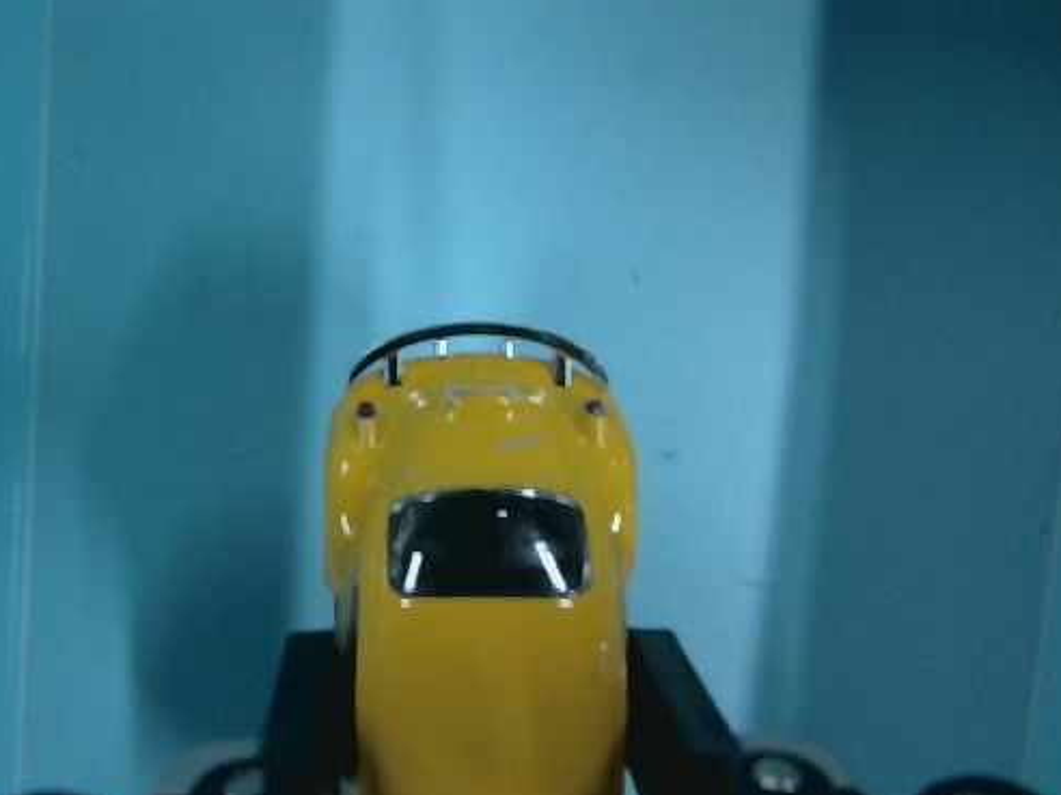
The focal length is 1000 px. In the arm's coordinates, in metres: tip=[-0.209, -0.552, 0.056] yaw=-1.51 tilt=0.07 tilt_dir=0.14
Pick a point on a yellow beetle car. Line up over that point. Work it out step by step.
Yellow beetle car: at (479, 477)
Spot straight below the gripper: (481, 695)
Offset right in the image ≈ -0.002 m
Offset up in the image ≈ 0.039 m
Image right, in the arm's axes = (cos(yaw), sin(yaw)) = (cos(-1.51), sin(-1.51)) = (0.061, -0.998)
Image up, in the arm's axes = (-sin(yaw), cos(yaw)) = (0.998, 0.061)
Move = offset right × image right + offset up × image up = -0.002 × (0.061, -0.998) + 0.039 × (0.998, 0.061) = (0.039, 0.004) m
Target = tip + move = (-0.209, -0.552) + (0.039, 0.004) = (-0.170, -0.548) m
Distance to move = √(0.039² + 0.004²) = 0.039 m
Lined up before moving (within 0.02 m)? 0.039 ≥ 0.02, so no
